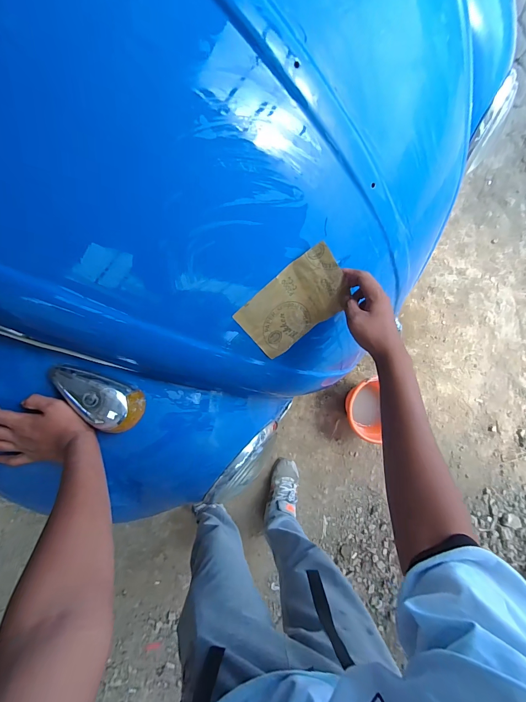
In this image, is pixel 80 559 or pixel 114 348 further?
pixel 114 348

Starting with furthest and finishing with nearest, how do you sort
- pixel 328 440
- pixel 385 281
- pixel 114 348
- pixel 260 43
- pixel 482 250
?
pixel 482 250
pixel 328 440
pixel 385 281
pixel 114 348
pixel 260 43

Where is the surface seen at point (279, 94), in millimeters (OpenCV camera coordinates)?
(21, -321, 394)

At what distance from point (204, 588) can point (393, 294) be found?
2.293 ft

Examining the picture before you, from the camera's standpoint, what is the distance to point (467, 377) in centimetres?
133.7

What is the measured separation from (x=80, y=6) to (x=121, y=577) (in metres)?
1.451

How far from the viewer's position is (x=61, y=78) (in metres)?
0.349

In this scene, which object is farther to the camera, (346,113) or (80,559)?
(346,113)

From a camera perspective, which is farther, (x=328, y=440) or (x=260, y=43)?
(x=328, y=440)

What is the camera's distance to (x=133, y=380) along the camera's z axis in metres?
0.493

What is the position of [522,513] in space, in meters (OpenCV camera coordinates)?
(1.077, 0.674, 1.306)

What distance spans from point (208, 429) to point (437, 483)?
366 mm

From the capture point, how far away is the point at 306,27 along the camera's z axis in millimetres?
398

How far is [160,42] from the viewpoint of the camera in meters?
0.352

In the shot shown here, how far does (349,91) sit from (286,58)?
0.104 m

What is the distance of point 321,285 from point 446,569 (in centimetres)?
36.5

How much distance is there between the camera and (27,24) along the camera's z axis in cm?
32.7

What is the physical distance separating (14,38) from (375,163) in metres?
0.458

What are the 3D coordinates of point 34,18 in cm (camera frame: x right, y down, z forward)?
(-23.7, -34.5, 32.7)

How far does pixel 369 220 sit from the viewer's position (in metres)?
0.504

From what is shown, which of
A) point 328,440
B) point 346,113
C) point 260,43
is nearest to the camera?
point 260,43

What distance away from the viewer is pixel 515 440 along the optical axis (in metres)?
1.330

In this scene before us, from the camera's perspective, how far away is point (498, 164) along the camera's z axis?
1420 millimetres
